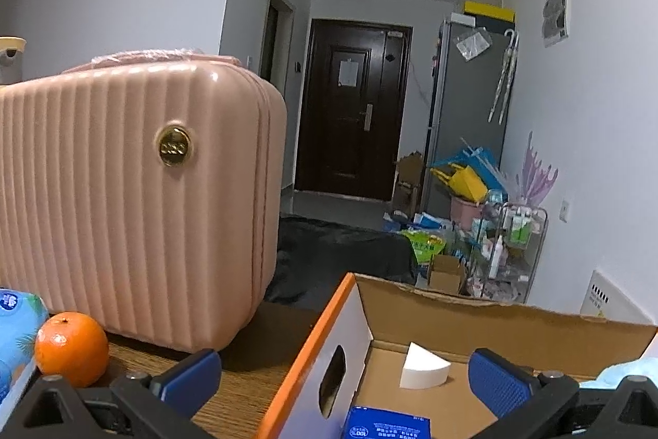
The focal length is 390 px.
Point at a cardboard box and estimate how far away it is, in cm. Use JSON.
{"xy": [430, 312], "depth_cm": 34.0}
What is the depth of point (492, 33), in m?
2.321
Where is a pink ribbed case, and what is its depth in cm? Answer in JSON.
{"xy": [135, 200], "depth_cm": 25.0}
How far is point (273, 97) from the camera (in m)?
0.307
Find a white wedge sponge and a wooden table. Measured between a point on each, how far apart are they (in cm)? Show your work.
White wedge sponge: at (423, 367), depth ≈ 30.2 cm
Wooden table: at (239, 377), depth ≈ 29.5 cm
Offset in the image plane ≈ 14.8 cm
Depth offset = 30.2 - 29.5 = 0.7 cm
Total distance = √(offset in the image plane² + depth offset²) = √(14.8² + 0.7²) = 14.8 cm
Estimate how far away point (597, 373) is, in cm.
32.1
